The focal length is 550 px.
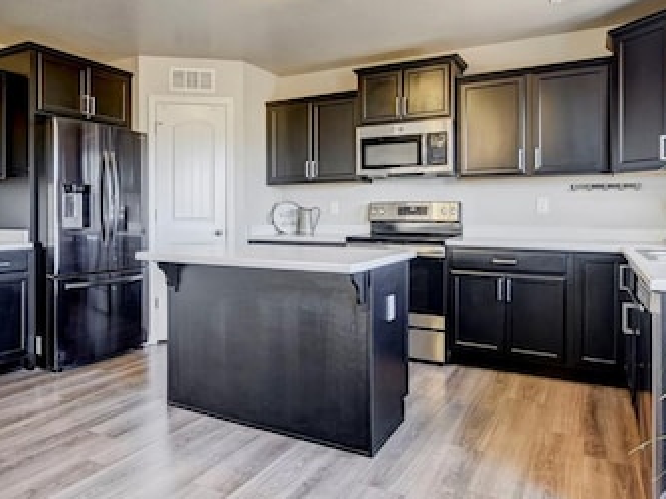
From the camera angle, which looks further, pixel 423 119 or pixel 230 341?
pixel 423 119

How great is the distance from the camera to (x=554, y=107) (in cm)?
417

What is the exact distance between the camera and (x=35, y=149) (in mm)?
3629

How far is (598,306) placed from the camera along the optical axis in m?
3.89

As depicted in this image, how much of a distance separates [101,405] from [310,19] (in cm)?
287

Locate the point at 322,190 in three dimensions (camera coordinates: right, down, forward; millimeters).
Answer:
(-124, -572, 5288)

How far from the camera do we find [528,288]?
406 cm

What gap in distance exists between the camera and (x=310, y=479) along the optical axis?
7.80 ft

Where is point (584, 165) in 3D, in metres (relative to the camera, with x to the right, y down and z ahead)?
(1.68, -0.59, 4.13)

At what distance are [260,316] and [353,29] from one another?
7.87 feet

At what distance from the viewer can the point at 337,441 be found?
8.76 ft

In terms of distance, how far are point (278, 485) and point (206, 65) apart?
363 centimetres

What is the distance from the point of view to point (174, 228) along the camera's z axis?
460 centimetres

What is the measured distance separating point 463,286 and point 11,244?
10.5 ft

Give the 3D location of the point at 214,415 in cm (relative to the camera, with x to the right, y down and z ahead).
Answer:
(-65, 88, 295)

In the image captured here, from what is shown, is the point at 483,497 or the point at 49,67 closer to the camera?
the point at 483,497

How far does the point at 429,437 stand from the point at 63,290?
2.54 meters

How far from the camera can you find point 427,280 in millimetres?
4311

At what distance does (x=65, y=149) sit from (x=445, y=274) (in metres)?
2.89

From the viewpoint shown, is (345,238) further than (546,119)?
Yes

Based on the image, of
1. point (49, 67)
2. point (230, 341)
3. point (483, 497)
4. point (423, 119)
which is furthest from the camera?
point (423, 119)

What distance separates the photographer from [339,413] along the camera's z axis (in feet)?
8.72

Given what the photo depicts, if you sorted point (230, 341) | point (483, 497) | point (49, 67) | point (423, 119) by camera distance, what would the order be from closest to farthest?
1. point (483, 497)
2. point (230, 341)
3. point (49, 67)
4. point (423, 119)
